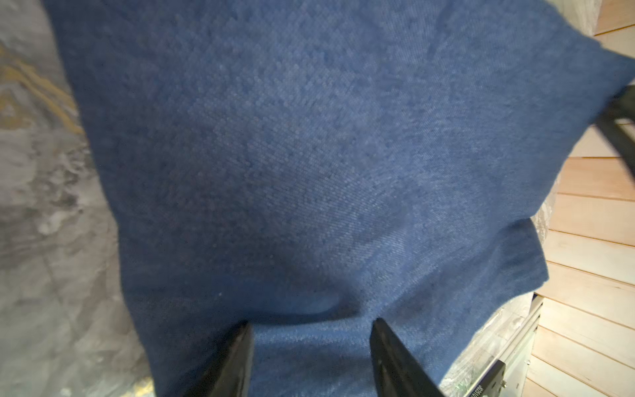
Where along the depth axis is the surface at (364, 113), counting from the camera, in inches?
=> 2.9 inches
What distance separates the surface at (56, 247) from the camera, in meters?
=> 0.066 meters
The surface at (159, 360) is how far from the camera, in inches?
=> 3.3 inches
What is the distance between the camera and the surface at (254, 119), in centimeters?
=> 6.5 centimeters
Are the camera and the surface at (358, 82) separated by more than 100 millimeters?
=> No
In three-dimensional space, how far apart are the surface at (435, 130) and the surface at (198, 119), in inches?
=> 3.5 inches
